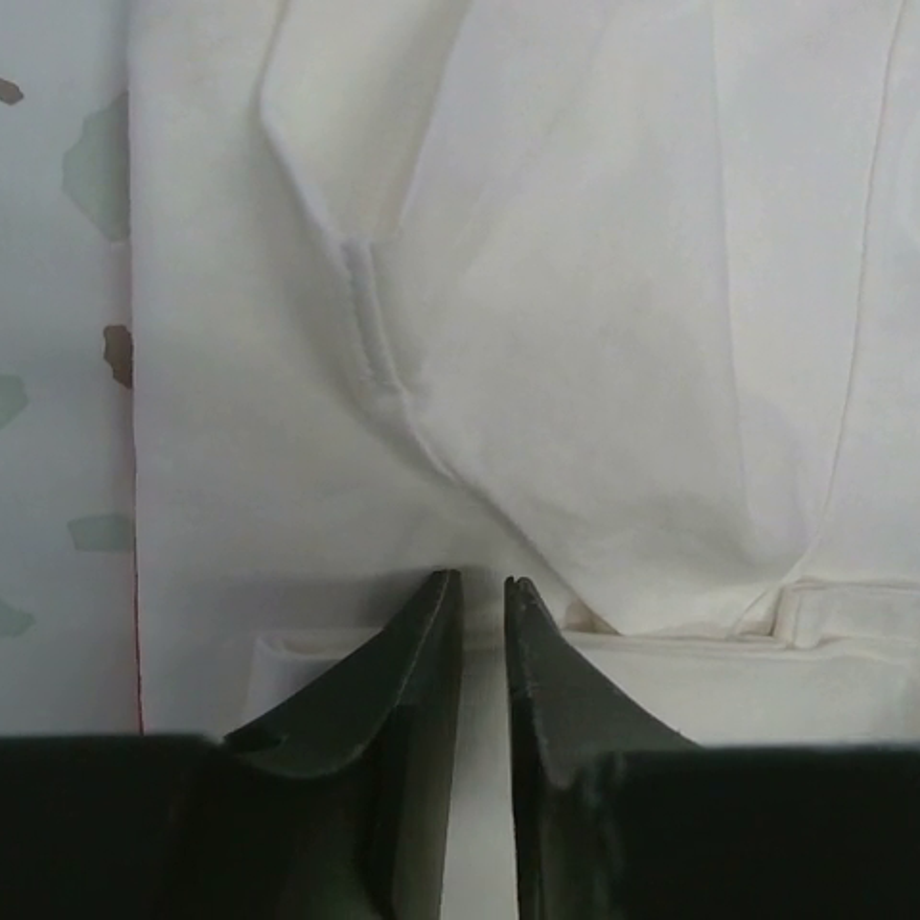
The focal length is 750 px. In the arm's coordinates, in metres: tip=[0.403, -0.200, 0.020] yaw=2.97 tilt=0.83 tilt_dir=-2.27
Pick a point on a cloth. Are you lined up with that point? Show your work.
Cloth: pixel (639, 307)
Going straight down, the gripper lands at: (475, 586)
Error right in the image ≈ 0.034 m
Error up in the image ≈ 0.057 m
Image right, in the arm's axes = (cos(yaw), sin(yaw)) = (cos(2.97), sin(2.97)) = (-0.985, 0.171)
Image up, in the arm's axes = (-sin(yaw), cos(yaw)) = (-0.171, -0.985)
Move = error right × image right + error up × image up = 0.034 × (-0.985, 0.171) + 0.057 × (-0.171, -0.985) = (-0.043, -0.050) m
Goal = tip + move = (0.403, -0.200) + (-0.043, -0.050) = (0.360, -0.250) m
Distance to move = √((-0.043)² + (-0.050)²) = 0.066 m
Lined up (within 0.02 m)? 0.066 ≥ 0.02, so no
